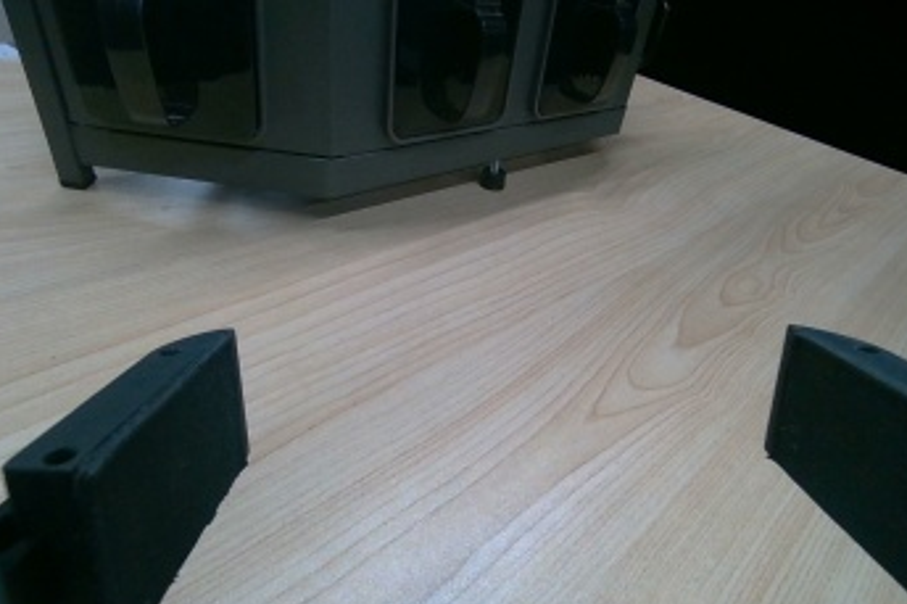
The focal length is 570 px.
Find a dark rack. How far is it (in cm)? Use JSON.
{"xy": [322, 120], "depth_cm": 26.3}
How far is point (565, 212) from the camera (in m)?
0.365
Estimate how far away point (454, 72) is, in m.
0.281
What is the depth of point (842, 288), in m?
0.336
